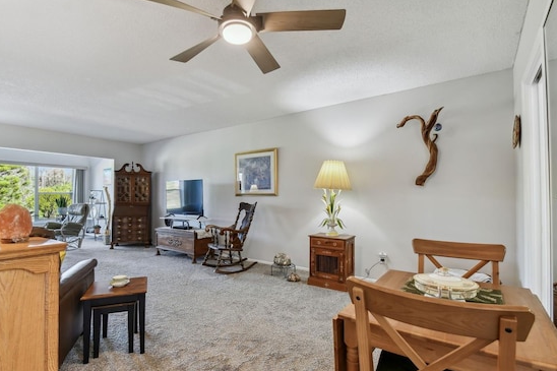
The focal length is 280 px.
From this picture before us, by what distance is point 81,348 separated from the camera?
6.49 feet

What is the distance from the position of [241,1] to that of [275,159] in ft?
10.1

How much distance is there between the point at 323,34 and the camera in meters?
2.39

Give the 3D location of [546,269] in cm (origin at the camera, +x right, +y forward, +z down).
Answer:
(169, 182, 54)

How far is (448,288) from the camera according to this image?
48.5 inches

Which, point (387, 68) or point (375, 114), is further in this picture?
point (375, 114)

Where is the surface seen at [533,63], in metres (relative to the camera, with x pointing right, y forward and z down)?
(1.76, 2.05, -0.84)

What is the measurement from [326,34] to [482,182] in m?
2.34

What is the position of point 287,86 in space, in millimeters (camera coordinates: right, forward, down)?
(96, 3483, -1207)

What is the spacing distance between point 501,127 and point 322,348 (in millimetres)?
2920

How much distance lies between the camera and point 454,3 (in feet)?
6.74

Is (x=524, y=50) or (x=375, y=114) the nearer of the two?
(x=524, y=50)

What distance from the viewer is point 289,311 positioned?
2.75m

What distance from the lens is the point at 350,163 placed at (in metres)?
4.00

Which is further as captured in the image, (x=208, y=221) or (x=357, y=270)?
(x=208, y=221)

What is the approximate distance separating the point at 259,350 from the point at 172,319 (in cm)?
98

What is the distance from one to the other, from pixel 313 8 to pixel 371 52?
879 mm

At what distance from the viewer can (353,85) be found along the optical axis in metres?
3.48

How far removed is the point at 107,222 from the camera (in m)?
6.96

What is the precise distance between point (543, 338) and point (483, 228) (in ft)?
8.53

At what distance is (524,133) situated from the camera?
2.46 meters

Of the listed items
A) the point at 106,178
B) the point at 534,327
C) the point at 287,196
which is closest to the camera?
the point at 534,327

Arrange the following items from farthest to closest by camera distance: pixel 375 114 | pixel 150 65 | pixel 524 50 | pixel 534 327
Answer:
pixel 375 114 > pixel 150 65 > pixel 524 50 > pixel 534 327
